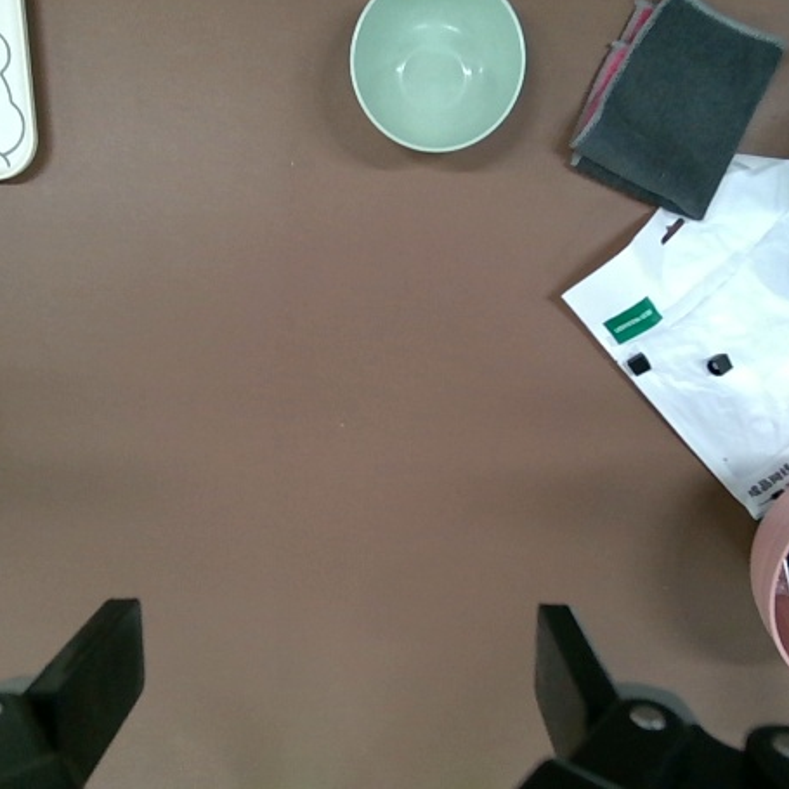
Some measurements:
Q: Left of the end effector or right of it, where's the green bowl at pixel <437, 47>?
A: right
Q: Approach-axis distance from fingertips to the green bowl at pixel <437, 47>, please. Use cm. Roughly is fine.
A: about 36 centimeters
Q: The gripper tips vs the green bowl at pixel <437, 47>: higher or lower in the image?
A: lower
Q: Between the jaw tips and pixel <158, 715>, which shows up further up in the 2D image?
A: the jaw tips
